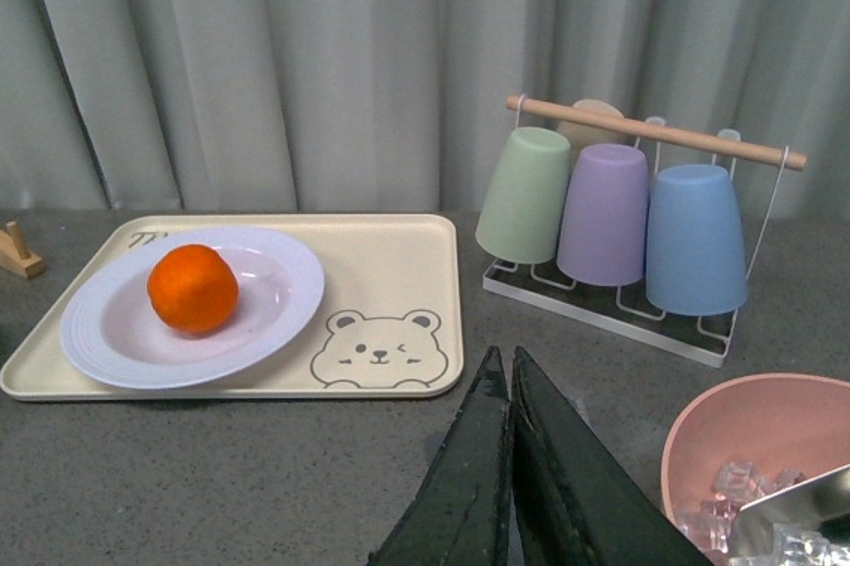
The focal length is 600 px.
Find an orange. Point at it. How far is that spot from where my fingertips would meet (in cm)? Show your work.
Where the fingertips would meet: at (488, 361), depth ~ 10.0 cm
Orange: at (192, 286), depth ~ 50.8 cm
Forward = object depth - fingertip depth = 50.8 - 10.0 = 40.8 cm
Right of the fingertips ~ -22.0 cm
Down from the fingertips ~ 2.8 cm
Total distance = sqrt(forward**2 + right**2 + down**2) = sqrt(40.8**2 + (-22.0)**2 + 2.8**2) = 46.4 cm
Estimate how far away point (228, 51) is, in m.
0.628
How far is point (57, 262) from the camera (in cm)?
64.7
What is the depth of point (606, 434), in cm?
45.2
